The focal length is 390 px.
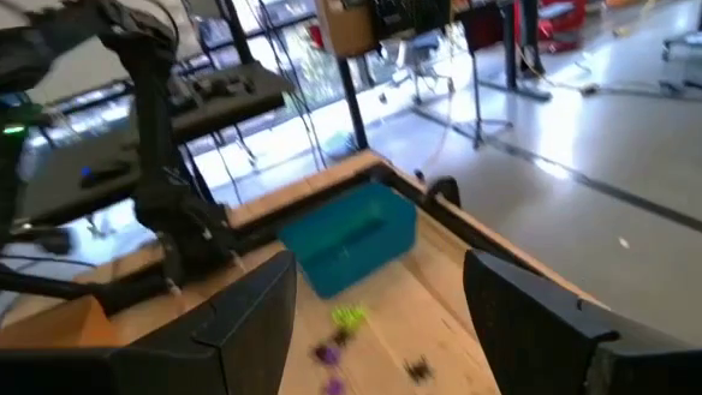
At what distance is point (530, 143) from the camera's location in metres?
2.465

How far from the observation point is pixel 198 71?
3.049 metres

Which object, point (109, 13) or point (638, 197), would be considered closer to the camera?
point (109, 13)

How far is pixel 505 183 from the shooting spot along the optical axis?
2170 mm

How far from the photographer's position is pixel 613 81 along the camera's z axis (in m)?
2.872

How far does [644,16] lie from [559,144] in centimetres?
274.8

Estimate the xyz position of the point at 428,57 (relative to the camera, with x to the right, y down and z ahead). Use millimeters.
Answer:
(683, -1239, 3439)

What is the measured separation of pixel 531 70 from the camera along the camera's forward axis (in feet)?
10.769

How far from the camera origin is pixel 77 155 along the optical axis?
3.911ft

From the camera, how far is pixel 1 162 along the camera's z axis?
0.373 m

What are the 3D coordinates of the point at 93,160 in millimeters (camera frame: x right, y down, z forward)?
(-746, -108, 1116)

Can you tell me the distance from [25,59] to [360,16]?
1.986 m

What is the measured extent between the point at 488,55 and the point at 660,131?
199.4cm

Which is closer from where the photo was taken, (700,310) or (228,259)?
(228,259)

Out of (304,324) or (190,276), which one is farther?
(190,276)

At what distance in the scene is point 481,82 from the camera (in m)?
3.547

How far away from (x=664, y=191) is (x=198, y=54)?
3.039 m
